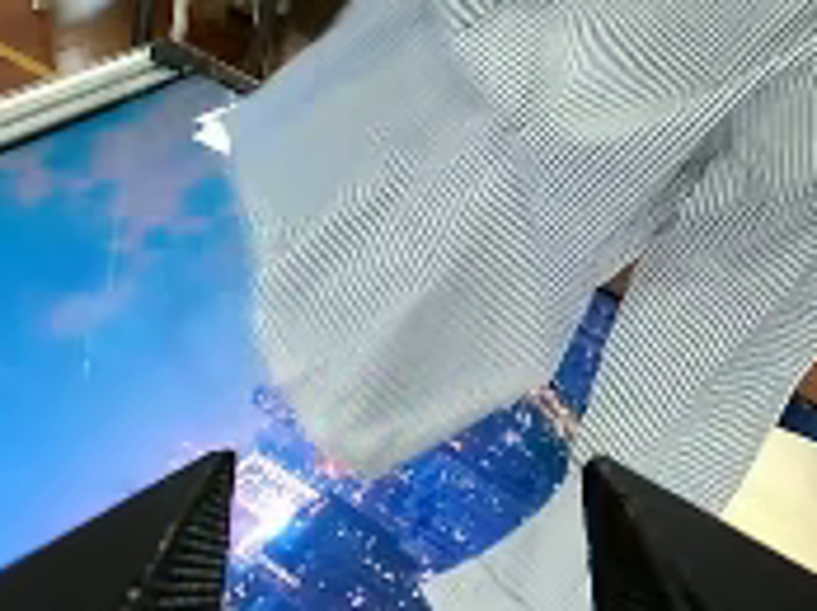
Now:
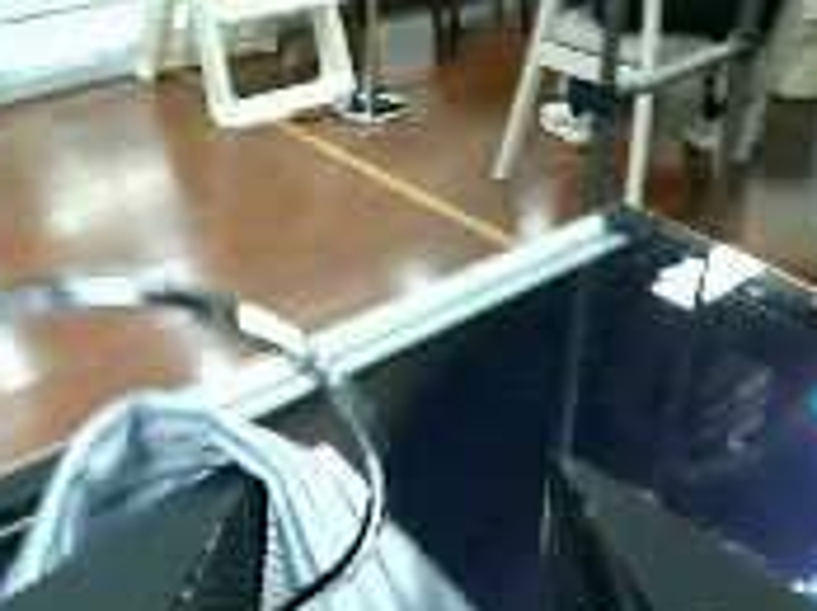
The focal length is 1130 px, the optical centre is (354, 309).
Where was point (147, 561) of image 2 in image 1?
on the gripper
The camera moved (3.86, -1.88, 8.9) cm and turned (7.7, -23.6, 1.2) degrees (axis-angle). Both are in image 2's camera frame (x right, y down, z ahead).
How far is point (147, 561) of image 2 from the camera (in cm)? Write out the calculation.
Match in image 1: it moves with the camera, so can't triangulate
Depth by eye ~ 12.5 cm
